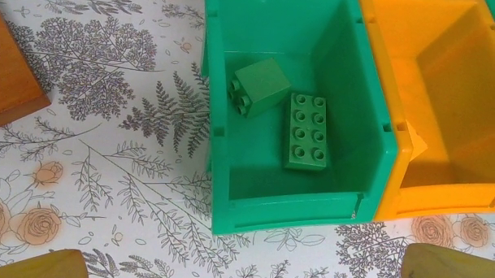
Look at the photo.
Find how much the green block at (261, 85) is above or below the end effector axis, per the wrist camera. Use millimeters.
Roughly 3 mm up.
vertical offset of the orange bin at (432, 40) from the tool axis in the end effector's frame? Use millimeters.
I'd say 32 mm up.
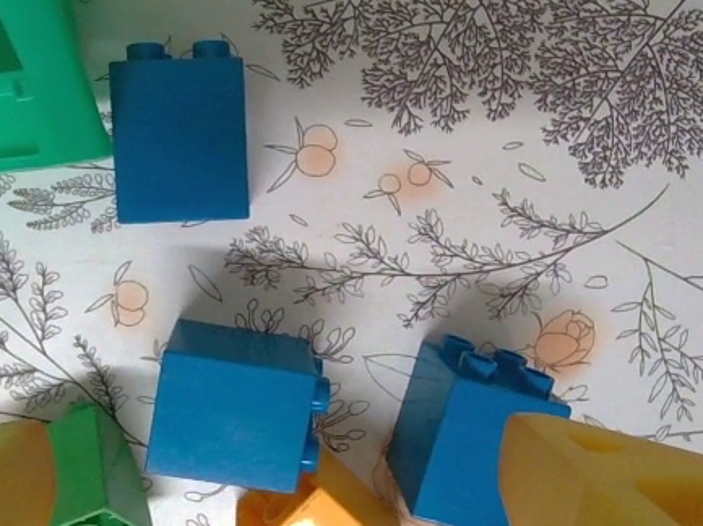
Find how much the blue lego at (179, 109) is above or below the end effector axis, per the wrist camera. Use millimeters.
Roughly 30 mm up.
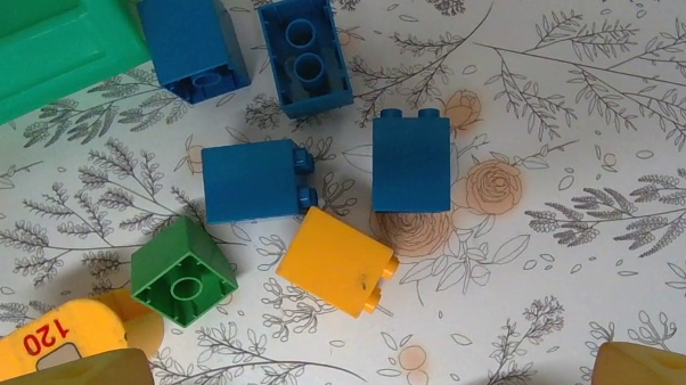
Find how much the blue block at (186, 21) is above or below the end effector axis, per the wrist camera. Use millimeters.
Roughly 61 mm up.
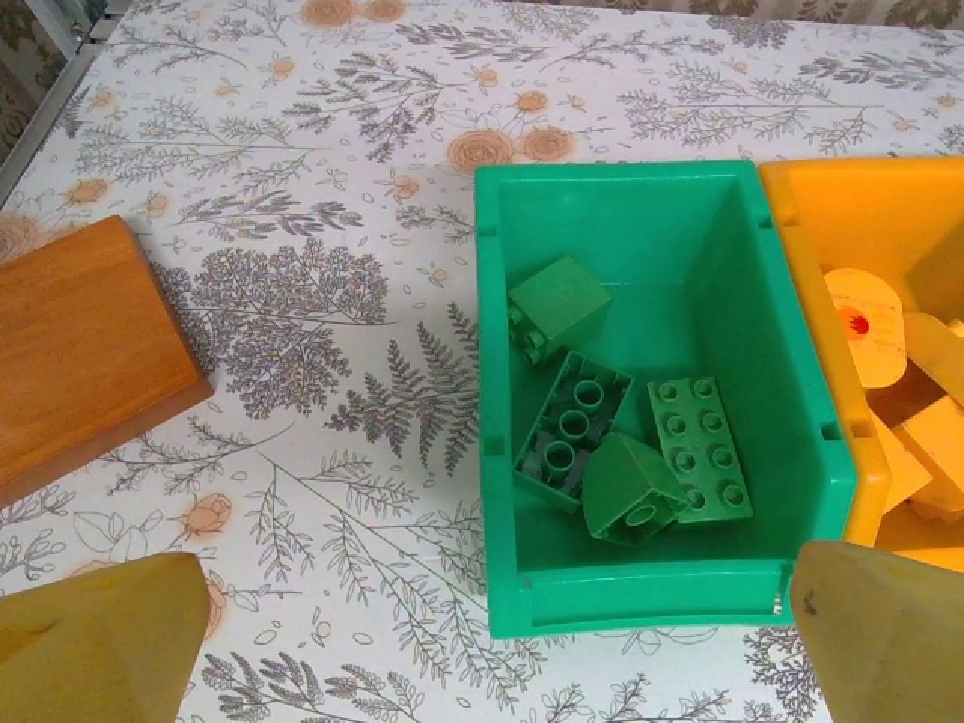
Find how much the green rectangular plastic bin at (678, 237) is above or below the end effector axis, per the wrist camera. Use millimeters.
Roughly 4 mm up.
